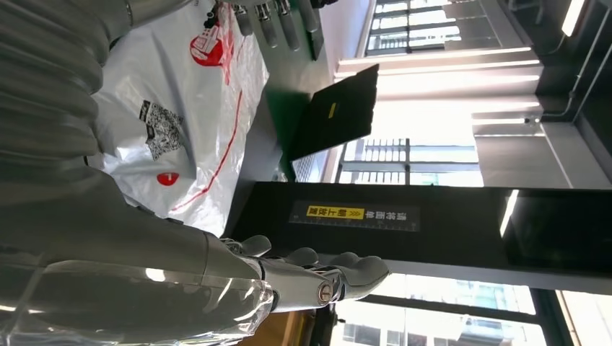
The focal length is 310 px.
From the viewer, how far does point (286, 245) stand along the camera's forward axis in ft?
1.58

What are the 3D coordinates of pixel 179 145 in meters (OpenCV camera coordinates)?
(-0.120, -0.030, 0.295)

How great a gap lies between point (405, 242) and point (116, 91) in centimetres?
38.8

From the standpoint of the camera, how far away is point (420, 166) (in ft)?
12.16

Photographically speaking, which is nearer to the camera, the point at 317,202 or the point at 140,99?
the point at 140,99

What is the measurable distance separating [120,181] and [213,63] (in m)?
0.15

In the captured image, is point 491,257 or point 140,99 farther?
point 491,257

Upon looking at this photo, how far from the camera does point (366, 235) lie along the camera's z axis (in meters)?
0.46

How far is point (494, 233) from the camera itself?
16.41 inches

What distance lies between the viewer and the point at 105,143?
23.8 cm

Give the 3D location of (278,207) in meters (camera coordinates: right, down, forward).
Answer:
(-0.045, 0.053, 0.530)

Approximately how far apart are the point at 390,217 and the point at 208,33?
0.35m

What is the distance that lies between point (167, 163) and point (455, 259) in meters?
0.36

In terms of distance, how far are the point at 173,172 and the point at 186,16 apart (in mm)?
163

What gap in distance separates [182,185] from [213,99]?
9.3cm

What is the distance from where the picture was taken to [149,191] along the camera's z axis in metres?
0.29

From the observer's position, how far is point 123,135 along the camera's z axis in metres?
0.24

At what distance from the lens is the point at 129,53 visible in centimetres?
28.1

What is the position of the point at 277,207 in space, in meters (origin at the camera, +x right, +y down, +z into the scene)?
(-0.047, 0.053, 0.531)

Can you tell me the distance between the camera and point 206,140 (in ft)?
0.99
